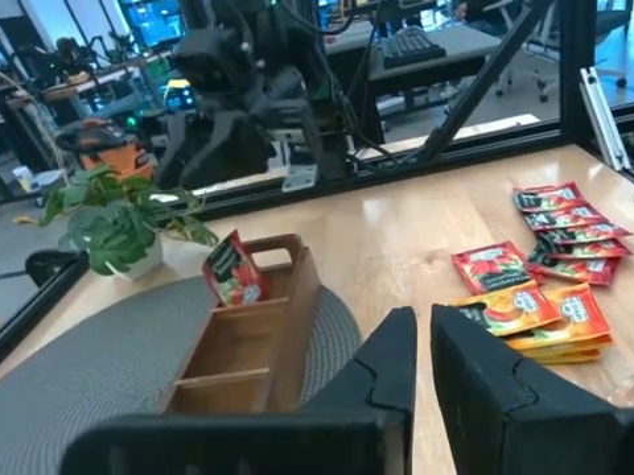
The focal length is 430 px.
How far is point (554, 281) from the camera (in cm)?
38.2
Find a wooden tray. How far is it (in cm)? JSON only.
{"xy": [241, 376], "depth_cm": 29.1}
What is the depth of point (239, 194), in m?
0.69
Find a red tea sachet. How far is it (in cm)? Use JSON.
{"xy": [235, 279], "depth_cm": 39.4}
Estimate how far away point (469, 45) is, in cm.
111.3
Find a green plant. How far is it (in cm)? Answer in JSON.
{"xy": [108, 209], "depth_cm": 48.8}
